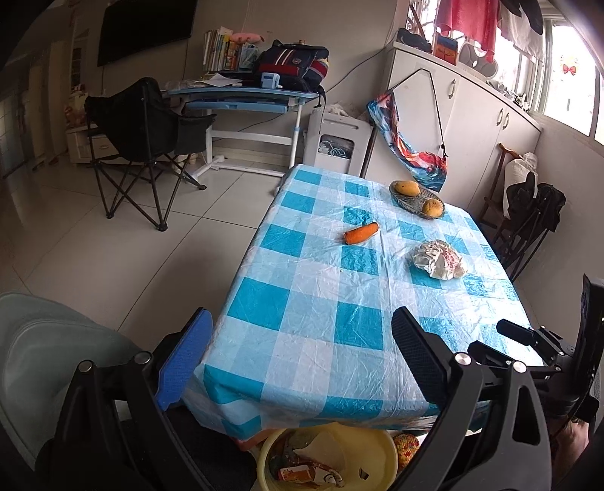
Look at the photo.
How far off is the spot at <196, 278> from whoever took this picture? 76.8 cm.
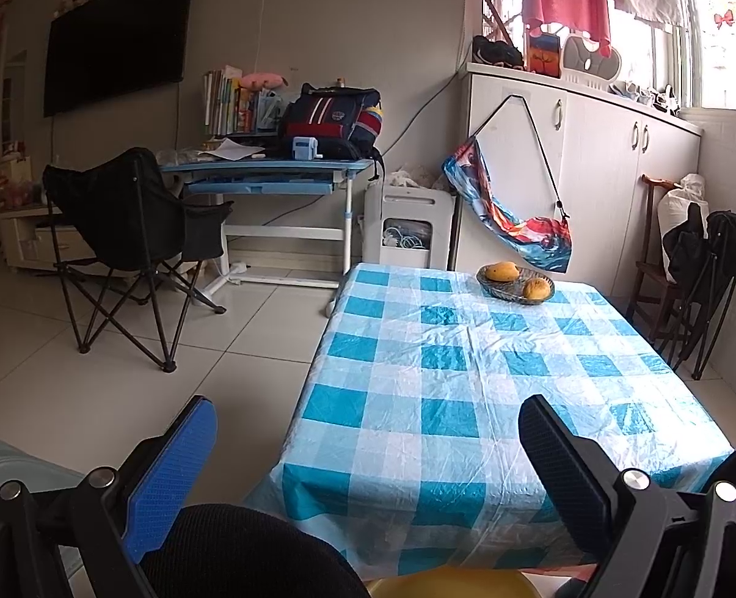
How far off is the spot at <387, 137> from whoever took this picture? 154.8 cm.
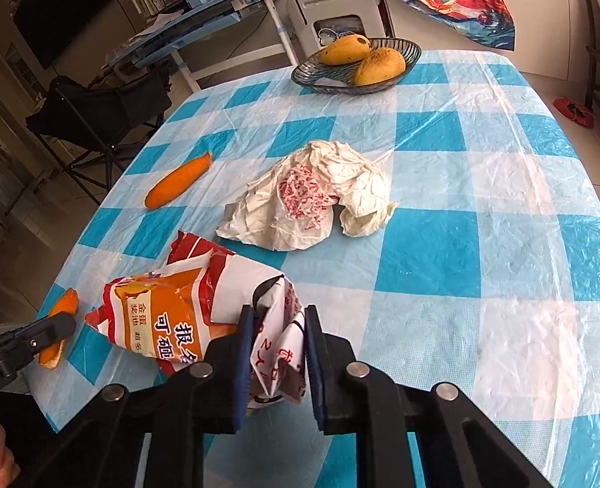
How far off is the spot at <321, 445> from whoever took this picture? 10.2 cm.
